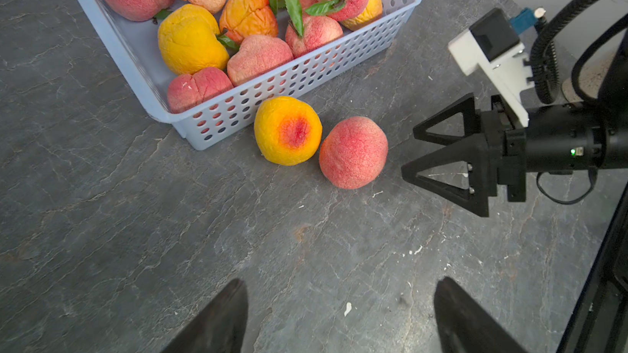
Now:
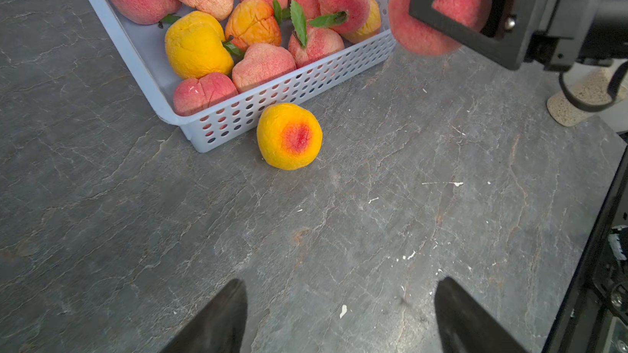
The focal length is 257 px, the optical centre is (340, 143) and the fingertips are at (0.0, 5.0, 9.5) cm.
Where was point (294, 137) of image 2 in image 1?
[291, 131]
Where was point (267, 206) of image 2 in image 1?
[267, 203]
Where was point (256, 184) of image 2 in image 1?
[255, 180]
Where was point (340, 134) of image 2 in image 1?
[342, 127]
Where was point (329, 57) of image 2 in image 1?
[327, 46]
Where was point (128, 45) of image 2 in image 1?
[118, 43]
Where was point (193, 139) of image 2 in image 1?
[188, 137]
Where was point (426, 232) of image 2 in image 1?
[433, 226]
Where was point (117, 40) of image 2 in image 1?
[107, 38]
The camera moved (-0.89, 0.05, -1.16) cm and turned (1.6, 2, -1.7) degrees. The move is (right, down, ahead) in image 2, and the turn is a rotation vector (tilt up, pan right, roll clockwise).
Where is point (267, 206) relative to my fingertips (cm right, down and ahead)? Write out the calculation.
Same point in image 1: (267, 203)
Lens distortion: small
With the camera's turn undone = (267, 203) rotated by (-1.6, -2, 1.7) degrees = (255, 209)
Parallax in x = 255 − 267 = -12 px
Pixels from centre = 255 − 340 = -85 px
Depth = (focal length × move right − pixels from centre × move ahead) / parallax = (257 × (-0.89) − (-85) × (-1.16)) / (-12) = (-228.73 − 98.6) / (-12) = -327.33 / (-12) = 27.3 cm
Right of the camera ≈ -7.8 cm
Down from the camera ≈ 6.2 cm
Offset = (right, down, depth) − fingertips = (-7.8, 6.2, 27.3) − (0.0, 5.0, 9.5) = (-7.8, 1.2, 17.8) cm
Between the fingers? no
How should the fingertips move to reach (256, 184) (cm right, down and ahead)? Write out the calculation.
Same point in image 1: (255, 180)
Lens distortion: small, but non-square pixels can throw off triangulation
Depth ≈ 28.9 cm
Right of the camera ≈ -9.5 cm
Down from the camera ≈ 4.3 cm
Offset = (right, down, depth) − fingertips = (-9.5, 4.3, 28.9) − (0.0, 5.0, 9.5) = (-9.5, -0.7, 19.4) cm
Between the fingers? no
